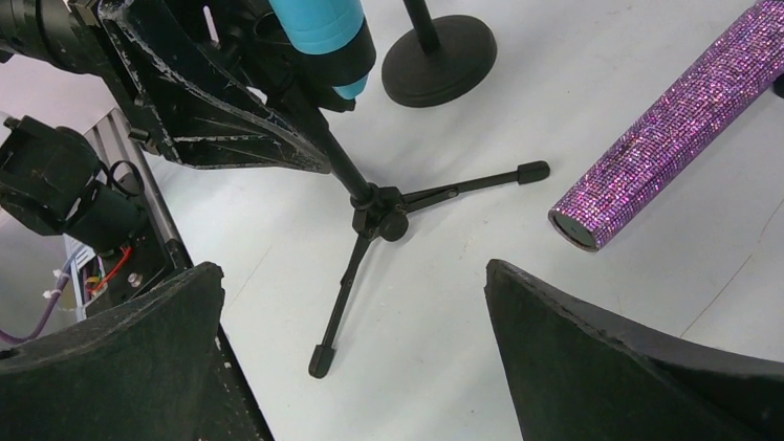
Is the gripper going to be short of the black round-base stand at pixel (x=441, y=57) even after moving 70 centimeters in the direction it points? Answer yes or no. No
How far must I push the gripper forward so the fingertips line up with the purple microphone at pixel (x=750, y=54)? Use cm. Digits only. 15.8
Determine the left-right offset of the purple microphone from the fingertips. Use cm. 23.1 to the right
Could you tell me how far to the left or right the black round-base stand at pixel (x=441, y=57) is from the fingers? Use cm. 7.9 to the right
